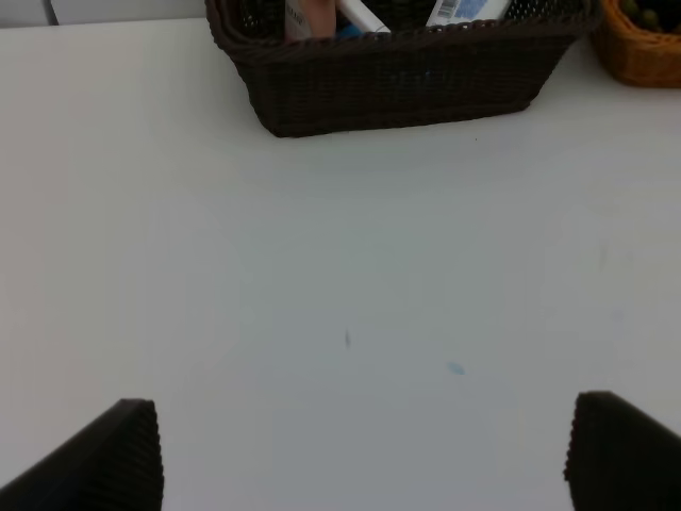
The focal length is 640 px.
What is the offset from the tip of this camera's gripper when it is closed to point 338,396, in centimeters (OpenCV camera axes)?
(-0.8, 5.4, 27.4)

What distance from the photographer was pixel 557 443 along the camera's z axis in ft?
1.27

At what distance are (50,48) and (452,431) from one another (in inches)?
19.42

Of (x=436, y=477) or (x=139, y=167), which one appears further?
(x=139, y=167)

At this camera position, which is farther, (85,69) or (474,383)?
(85,69)

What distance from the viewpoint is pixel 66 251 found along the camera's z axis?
45.5 cm

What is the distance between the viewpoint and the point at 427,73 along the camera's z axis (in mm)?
468

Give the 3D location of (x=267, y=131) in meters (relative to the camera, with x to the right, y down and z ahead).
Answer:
(-0.066, -0.107, 0.538)

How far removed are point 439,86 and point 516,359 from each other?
209 millimetres

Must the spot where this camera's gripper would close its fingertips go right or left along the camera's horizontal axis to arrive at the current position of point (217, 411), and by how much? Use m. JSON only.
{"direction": "left", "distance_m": 0.081}

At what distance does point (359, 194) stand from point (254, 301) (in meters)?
0.13

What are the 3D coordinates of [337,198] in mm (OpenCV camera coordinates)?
(-7, -47, 499)

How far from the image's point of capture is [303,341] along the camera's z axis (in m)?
0.42

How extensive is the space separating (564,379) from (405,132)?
24.4 cm

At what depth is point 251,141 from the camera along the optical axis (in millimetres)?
535

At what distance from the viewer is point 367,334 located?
426 millimetres

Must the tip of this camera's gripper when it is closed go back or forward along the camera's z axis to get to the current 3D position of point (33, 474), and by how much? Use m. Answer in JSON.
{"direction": "back", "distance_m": 0.030}

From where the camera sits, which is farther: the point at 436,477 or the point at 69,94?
the point at 69,94

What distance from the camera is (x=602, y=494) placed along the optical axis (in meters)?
0.11

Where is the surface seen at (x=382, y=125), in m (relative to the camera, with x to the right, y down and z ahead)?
(0.030, -0.110, 0.529)

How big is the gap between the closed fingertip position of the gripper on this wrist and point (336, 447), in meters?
0.27

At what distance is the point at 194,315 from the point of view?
0.43 metres

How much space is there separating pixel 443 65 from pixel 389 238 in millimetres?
129

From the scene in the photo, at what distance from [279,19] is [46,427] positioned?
402 mm

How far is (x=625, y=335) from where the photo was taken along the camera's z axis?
43.6 cm
